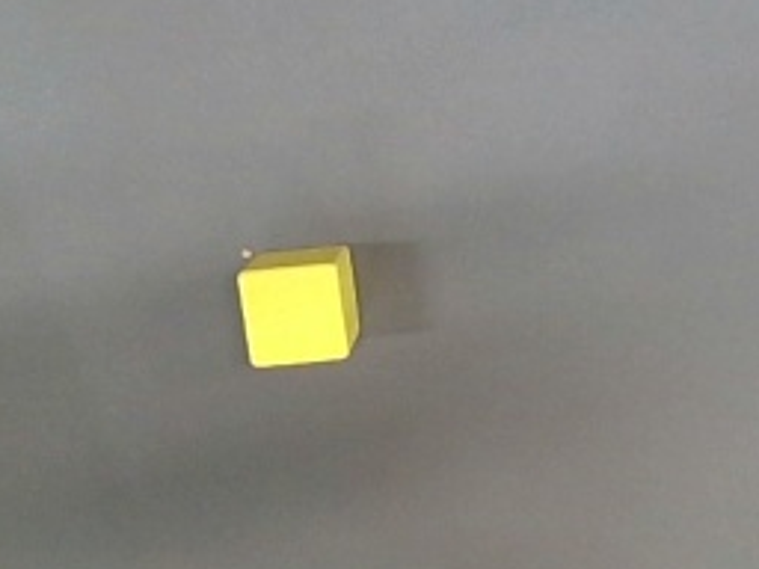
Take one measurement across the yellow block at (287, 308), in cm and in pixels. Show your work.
Physical size ≈ 5.4 cm
Endpoints: (244, 313), (356, 300)
Size in the image = √((356 - 244)² + (313 - 300)²) = 113 px
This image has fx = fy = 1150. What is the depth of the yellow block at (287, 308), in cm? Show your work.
Distance from the camera = focal length × physical size / size in the image = 1150 × 5.4 / 113 = 55.0 cm
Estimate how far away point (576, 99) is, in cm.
58.8
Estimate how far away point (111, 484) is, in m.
0.632
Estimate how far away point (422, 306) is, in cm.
61.1
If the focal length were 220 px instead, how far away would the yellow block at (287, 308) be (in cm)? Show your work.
Distance from the camera = focal length × physical size / size in the image = 220 × 5.4 / 113 = 10.5 cm
